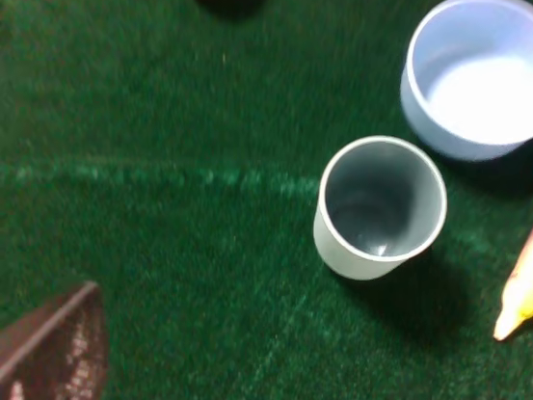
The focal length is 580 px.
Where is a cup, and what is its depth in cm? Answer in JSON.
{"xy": [382, 202], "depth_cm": 41.4}
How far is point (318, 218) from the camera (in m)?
0.348
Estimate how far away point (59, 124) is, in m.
0.433
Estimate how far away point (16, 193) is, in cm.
41.5
